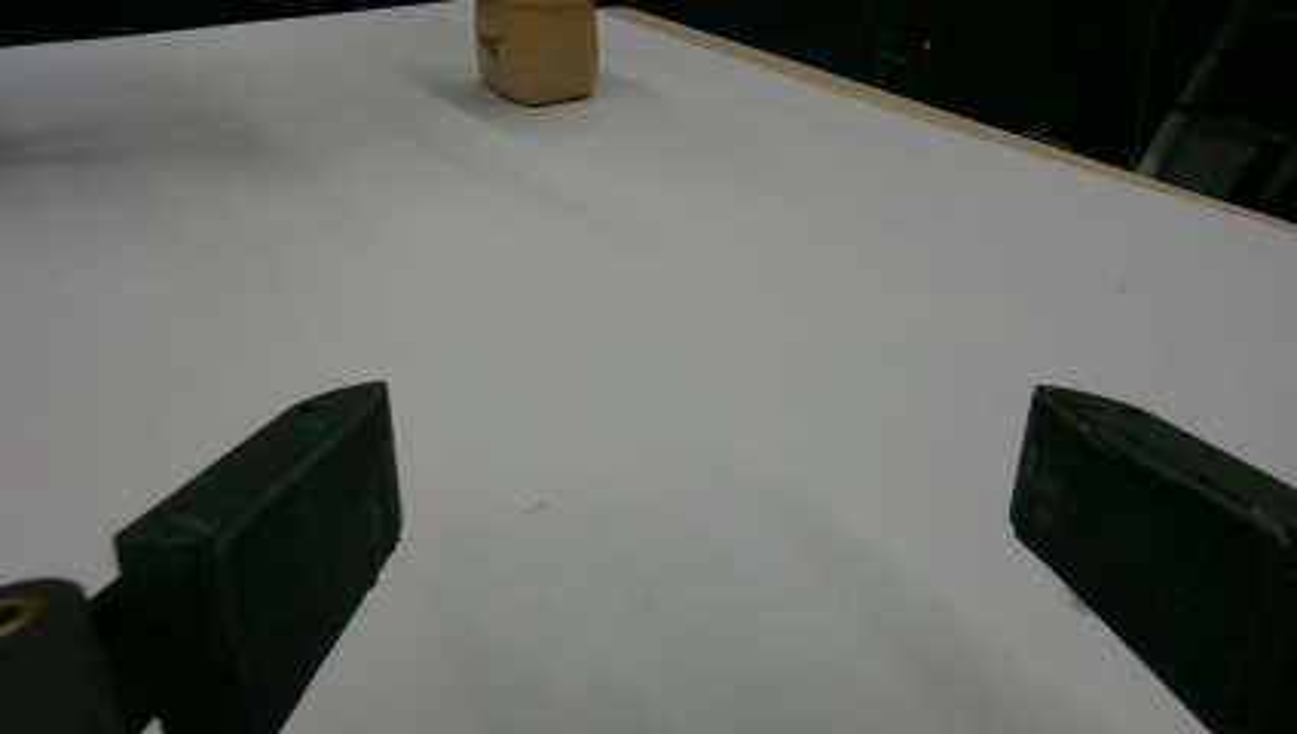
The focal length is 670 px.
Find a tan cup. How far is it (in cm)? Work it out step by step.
Position in the image: (536, 35)
Edge pixels: (478, 51), (594, 51)
Span in pixels = 594 - 478 = 116 px
True span ~ 7.2 cm
Distance from the camera = focal length * true span / span in pixels = 670 * 7.2 / 116 = 41.6 cm
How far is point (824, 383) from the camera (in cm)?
22.7
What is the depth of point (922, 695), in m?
0.15
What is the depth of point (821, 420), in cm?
21.2
